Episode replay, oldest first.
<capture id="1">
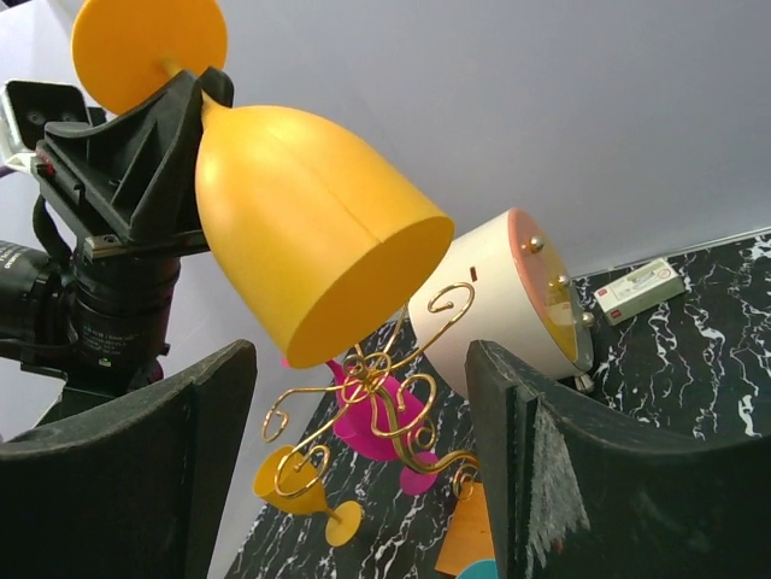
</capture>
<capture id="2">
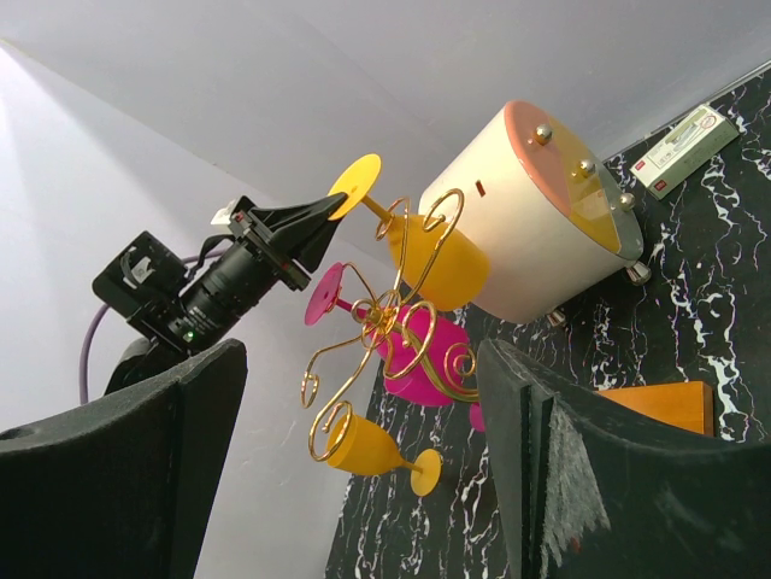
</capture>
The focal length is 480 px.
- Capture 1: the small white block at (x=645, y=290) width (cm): 6
